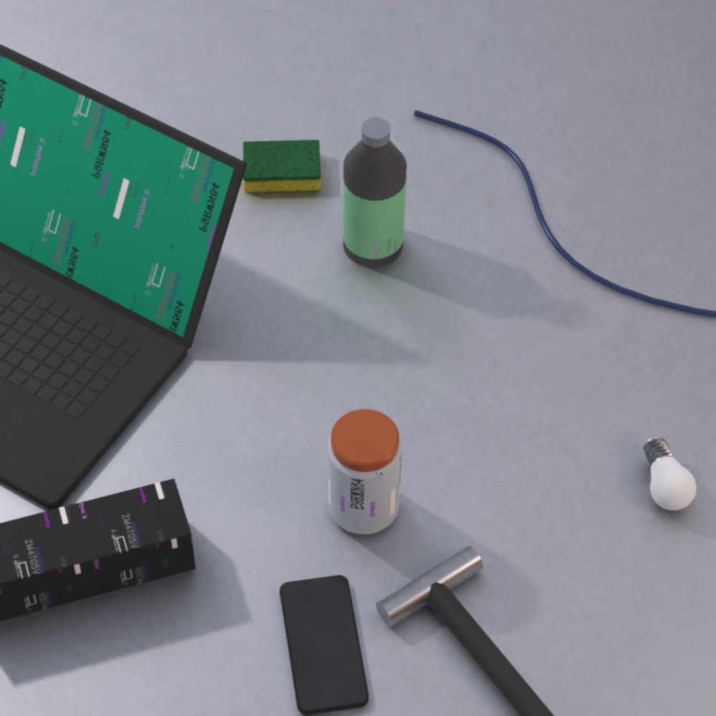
**Question:** closest to cam between the sponge at <281, 165> and the phone at <323, 645>?
**Answer:** phone

**Question:** closest to cam between the hammer at <462, 625> and pixel <299, 178>?
**Answer:** hammer at <462, 625>

**Question:** Tell me the distance from the viewpoint to pixel <366, 162>. Use centimeters. Roughly is fine. Just the number.
**Answer:** 198

**Question:** Judge whether the bottle at <374, 197> lies more than 400 cm away from the camera. Answer yes or no.
**Answer:** no

**Question:** Tell me the distance between the camera and pixel <370, 208>. Use centimeters. Roughly is fine. Just the number.
**Answer:** 202

